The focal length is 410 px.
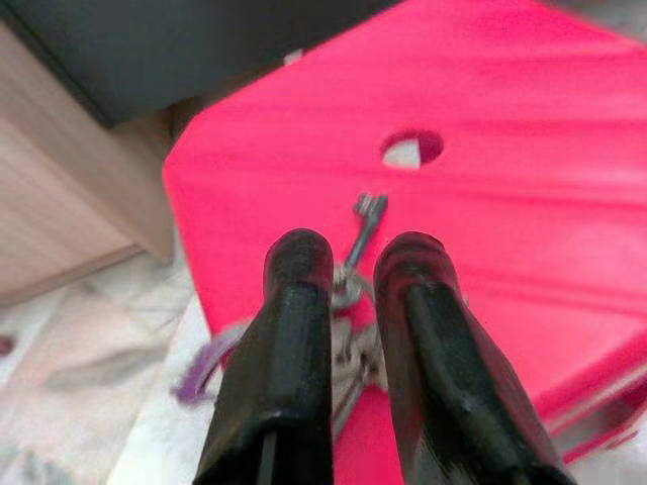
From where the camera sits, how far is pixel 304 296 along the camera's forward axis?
0.074 meters

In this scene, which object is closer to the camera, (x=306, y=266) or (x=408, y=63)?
(x=306, y=266)

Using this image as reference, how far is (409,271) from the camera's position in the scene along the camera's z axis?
0.271 feet

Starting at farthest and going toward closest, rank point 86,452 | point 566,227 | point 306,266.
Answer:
1. point 86,452
2. point 566,227
3. point 306,266

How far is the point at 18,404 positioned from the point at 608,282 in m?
0.905

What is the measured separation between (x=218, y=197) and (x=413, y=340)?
0.191 m

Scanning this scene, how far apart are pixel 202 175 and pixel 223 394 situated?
0.204m

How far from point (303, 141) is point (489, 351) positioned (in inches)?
7.58

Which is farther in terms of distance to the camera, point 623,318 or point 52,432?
point 52,432

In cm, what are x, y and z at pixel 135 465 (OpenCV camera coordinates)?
(-27.8, 33.0, 60.4)

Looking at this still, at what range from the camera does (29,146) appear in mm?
537

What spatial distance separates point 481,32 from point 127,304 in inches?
29.46

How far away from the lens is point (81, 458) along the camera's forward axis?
0.634 m

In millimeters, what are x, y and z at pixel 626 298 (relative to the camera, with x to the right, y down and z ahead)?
(106, 20, 143)

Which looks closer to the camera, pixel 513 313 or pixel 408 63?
pixel 513 313

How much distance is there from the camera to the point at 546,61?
0.717 feet

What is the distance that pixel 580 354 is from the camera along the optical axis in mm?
137

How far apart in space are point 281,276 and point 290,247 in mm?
14

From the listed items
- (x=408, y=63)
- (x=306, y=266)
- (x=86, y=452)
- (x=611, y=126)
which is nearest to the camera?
(x=306, y=266)

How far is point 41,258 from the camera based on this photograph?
71.8 cm

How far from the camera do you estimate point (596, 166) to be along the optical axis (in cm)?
17.4

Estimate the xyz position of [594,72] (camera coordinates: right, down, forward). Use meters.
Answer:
(0.136, -0.086, 0.204)

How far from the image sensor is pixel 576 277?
150mm
